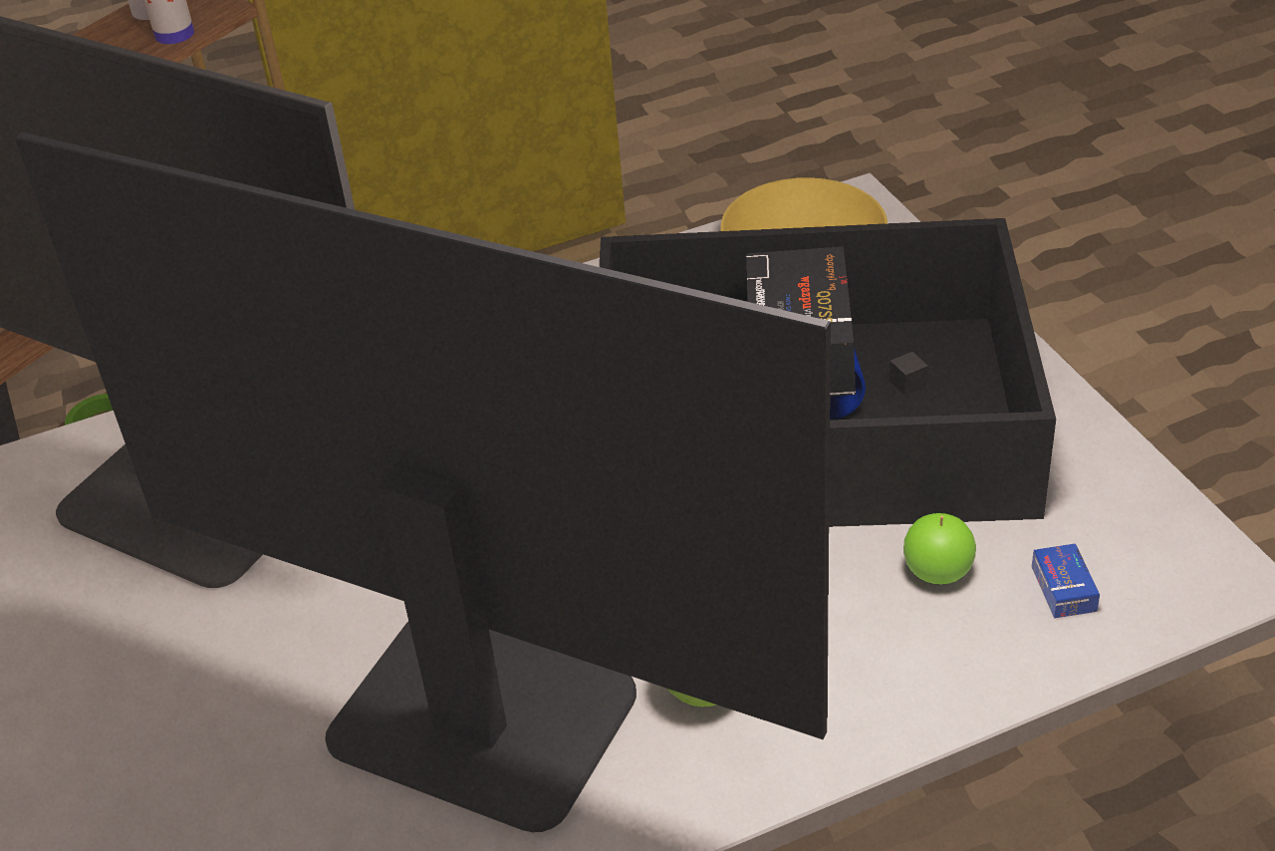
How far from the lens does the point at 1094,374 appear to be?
276.2 centimetres

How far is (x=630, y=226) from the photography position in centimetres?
316.6

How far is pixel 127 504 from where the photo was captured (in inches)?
63.37

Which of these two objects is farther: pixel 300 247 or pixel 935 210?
pixel 935 210

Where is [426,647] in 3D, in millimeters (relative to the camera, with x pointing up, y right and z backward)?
(-171, -163, -1310)

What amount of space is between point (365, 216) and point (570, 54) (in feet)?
6.223

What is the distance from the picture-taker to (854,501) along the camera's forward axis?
1.516 m

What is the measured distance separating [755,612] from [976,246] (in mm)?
667

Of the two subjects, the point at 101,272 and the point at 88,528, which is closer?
the point at 101,272

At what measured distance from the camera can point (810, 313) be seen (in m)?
1.541

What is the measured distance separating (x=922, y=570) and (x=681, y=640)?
0.326 m

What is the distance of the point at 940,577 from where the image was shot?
4.750 feet

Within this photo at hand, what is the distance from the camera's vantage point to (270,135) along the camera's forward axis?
122.0 centimetres

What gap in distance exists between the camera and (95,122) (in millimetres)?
1319

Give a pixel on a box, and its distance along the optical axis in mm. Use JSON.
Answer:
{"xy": [1065, 580], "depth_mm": 1438}

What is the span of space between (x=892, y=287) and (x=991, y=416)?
0.297m

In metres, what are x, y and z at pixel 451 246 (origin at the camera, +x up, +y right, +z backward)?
(0.111, -0.115, -1.053)

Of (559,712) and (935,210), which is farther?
(935,210)
